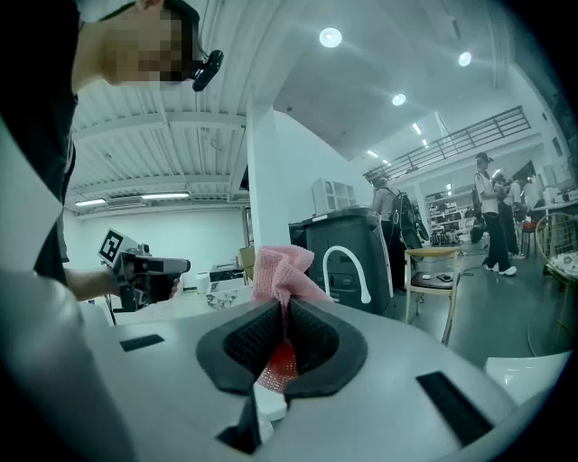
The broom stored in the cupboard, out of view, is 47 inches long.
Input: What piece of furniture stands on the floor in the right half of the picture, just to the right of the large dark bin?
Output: It is a chair with a light wooden frame.
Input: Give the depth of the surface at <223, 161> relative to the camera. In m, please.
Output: 2.41 metres
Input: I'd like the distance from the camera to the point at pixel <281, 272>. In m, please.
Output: 0.10 metres
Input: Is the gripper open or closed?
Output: Closed, on the pink item
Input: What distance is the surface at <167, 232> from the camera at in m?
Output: 2.85 metres
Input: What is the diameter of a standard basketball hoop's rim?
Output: 18 inches (about 46 cm)
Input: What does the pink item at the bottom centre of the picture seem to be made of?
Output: Woven fabric
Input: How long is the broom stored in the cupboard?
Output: The broom is 47 inches long.
